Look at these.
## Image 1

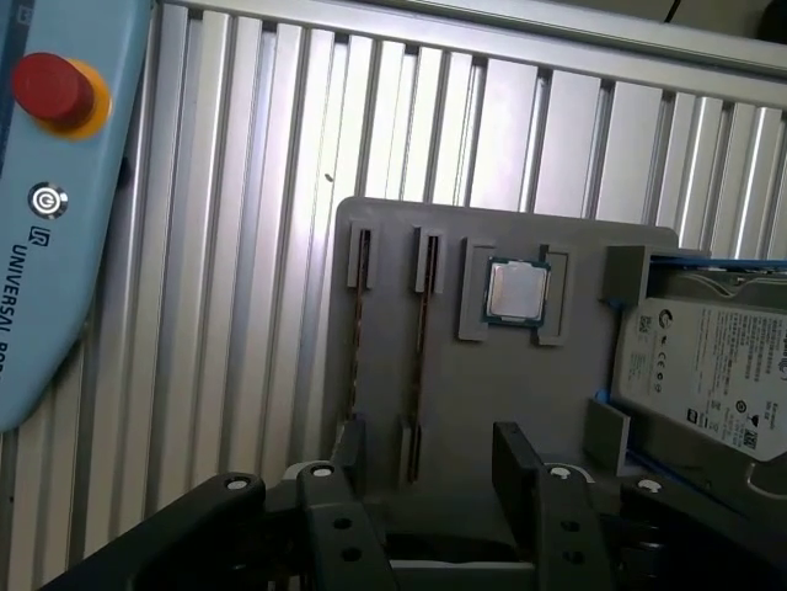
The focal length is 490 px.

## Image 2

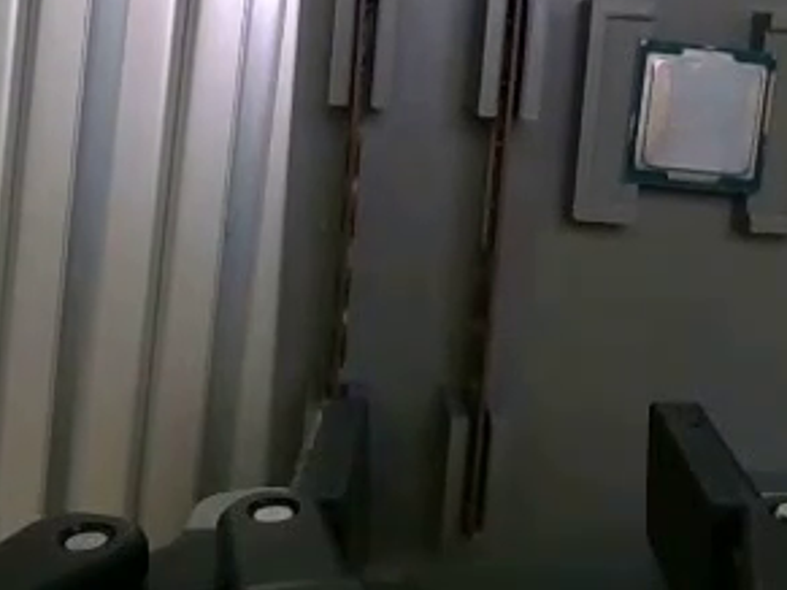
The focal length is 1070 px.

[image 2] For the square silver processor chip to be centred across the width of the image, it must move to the left.
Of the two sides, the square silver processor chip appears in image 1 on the right.
